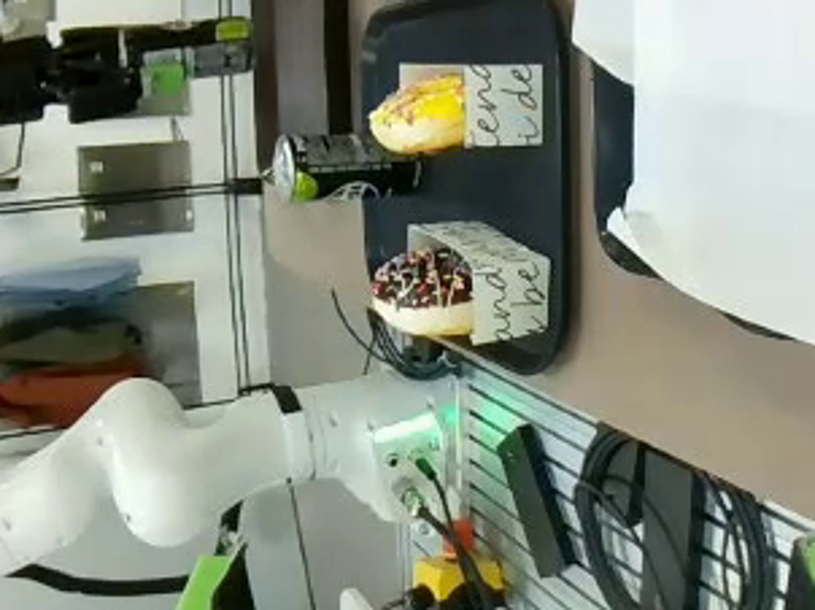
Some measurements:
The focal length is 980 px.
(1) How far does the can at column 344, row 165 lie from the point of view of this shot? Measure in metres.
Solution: ~0.747 m
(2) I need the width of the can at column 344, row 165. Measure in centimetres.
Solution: ~5.1 cm
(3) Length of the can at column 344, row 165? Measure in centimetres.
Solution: ~12.0 cm
